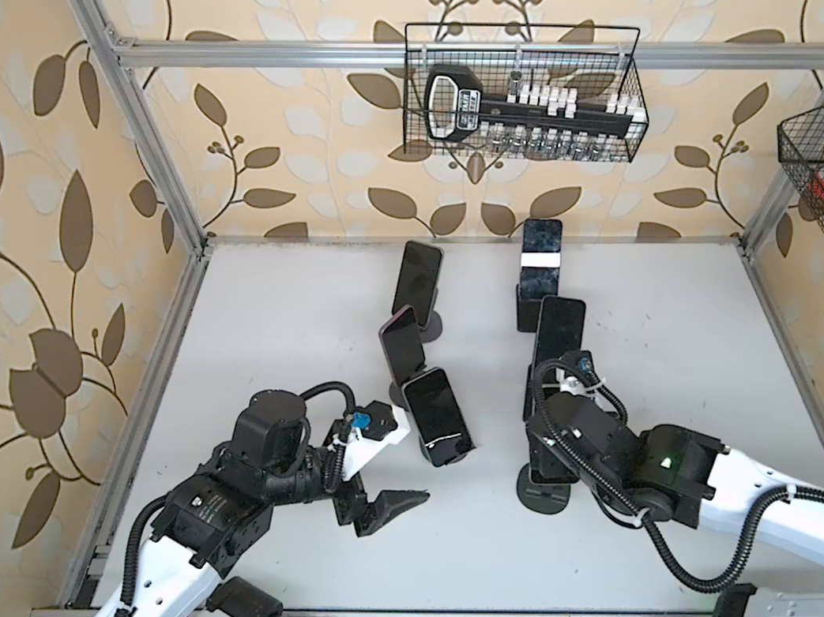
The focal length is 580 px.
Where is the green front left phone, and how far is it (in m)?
(439, 420), 0.872 m
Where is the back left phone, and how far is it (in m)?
(419, 269), 1.014 m
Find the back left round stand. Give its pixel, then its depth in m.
(431, 330), 1.075 m
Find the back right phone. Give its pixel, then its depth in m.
(542, 240), 1.033 m
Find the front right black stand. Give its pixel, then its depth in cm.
(539, 497), 84.1 cm
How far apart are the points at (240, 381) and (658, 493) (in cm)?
74.0
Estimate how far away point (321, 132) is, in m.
1.070
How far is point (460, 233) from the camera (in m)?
1.257
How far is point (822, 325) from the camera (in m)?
1.054
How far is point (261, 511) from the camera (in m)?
0.545
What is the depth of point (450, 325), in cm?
109.9
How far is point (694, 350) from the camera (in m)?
1.064
